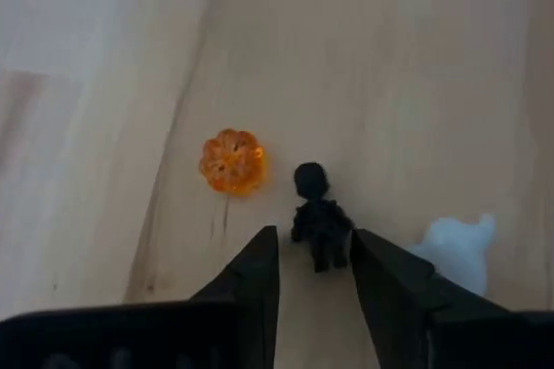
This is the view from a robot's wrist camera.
1. How far is the white ghost at pixel (453, 251) laterally from where the fingertips are?
[A] 0.038 m to the right
[B] 0.038 m to the left
[A]
2. How far is the fingertip position from the orange pumpkin at pixel (232, 162)?
[A] 0.024 m
[B] 0.045 m
[B]
3. What's the depth to the white ghost at pixel (453, 251)?
[A] 0.105 m
[B] 0.035 m
[C] 0.073 m
[D] 0.051 m
[A]
